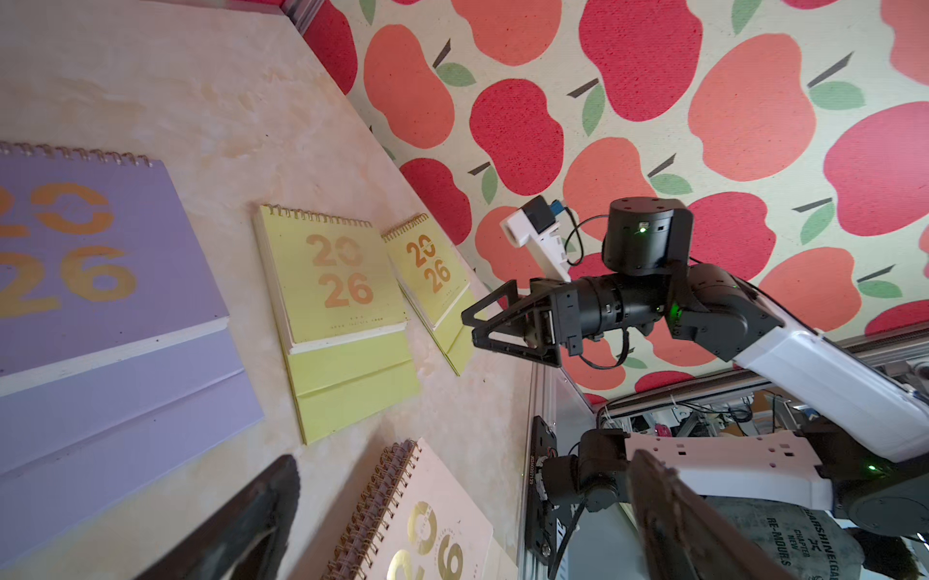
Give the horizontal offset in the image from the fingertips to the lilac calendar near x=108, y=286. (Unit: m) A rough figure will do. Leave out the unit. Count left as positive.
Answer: +0.22
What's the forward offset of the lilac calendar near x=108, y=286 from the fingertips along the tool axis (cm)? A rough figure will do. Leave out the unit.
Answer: 12
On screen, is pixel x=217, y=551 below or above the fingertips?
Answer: below
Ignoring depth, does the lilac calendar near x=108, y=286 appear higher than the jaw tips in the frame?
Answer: yes
